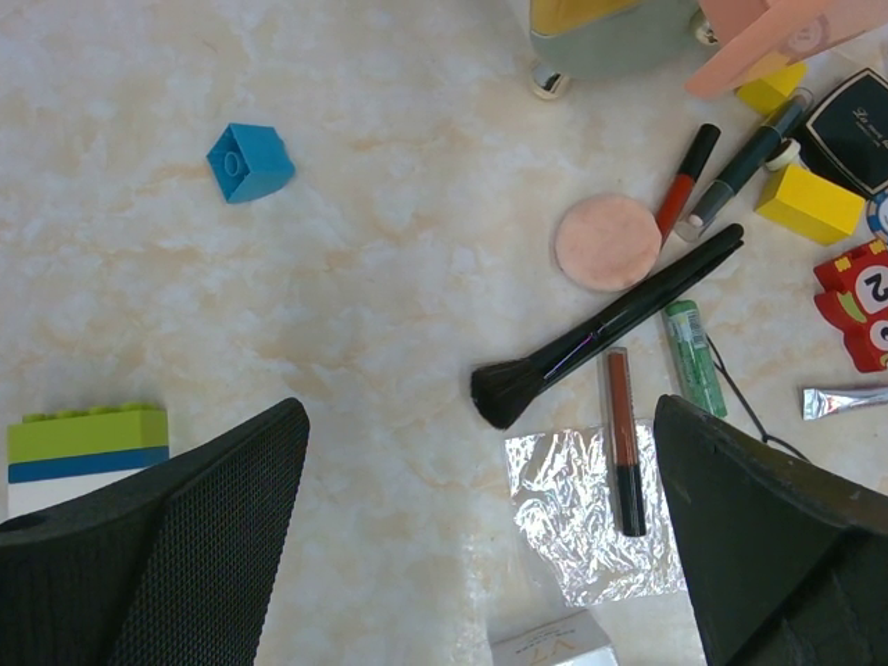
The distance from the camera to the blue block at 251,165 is 31.9 cm.
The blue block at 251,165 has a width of 4.3 cm.
